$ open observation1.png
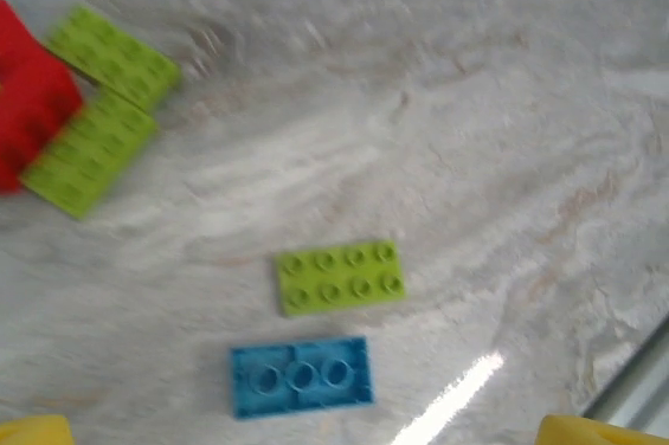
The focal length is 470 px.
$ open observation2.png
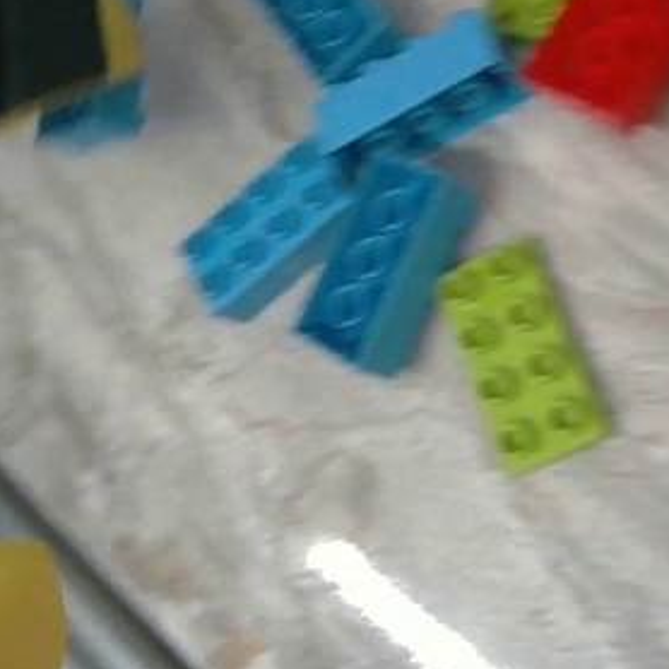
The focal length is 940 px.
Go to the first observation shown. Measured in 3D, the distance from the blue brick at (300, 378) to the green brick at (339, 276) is 2 in.
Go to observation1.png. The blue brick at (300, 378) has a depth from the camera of 8 in.
